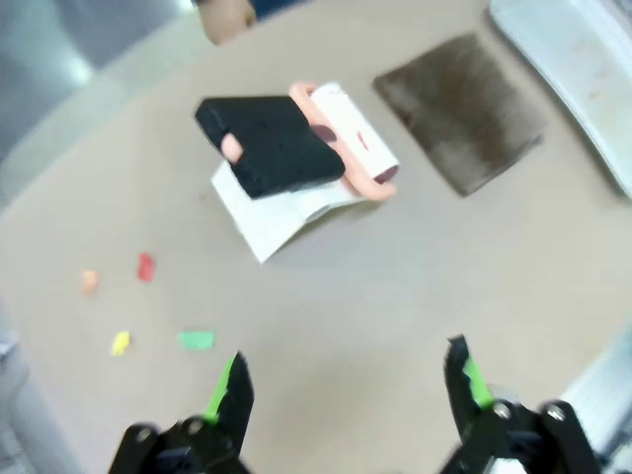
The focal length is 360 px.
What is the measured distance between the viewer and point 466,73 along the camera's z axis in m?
0.373

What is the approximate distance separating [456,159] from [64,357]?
19.41 inches

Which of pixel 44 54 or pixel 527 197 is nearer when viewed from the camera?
pixel 527 197

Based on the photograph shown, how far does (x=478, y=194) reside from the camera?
36.3 centimetres

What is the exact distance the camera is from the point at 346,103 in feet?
1.037

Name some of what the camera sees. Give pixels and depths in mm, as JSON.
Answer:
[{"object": "table", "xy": [396, 286], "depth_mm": 347}]

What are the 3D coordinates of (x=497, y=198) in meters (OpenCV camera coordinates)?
(0.200, -0.048, 0.362)

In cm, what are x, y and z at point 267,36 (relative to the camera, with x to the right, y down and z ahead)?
(-6.1, -25.5, 39.0)

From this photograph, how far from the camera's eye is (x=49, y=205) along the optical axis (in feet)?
1.160

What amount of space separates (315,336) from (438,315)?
0.126m

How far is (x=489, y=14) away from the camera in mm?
404

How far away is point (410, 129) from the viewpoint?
1.212 feet

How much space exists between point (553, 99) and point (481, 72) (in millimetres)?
122

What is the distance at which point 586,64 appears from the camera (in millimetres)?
396

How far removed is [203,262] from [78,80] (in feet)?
4.685

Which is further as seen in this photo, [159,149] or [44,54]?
[44,54]

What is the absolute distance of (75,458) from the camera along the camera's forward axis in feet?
0.998

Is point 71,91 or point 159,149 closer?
point 159,149
